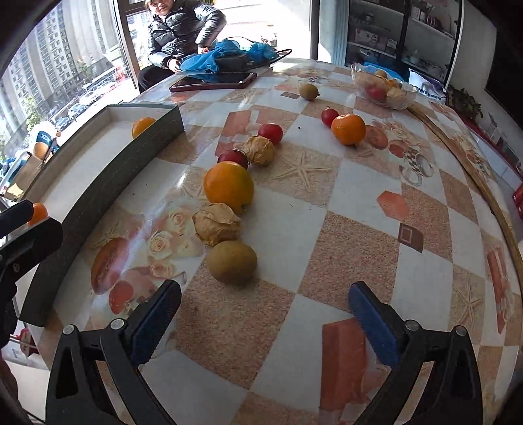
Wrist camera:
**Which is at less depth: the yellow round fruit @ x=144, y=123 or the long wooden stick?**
yellow round fruit

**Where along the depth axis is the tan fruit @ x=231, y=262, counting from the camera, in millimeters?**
103

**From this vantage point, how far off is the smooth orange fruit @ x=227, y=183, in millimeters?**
123

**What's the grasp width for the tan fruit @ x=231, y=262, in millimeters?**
28

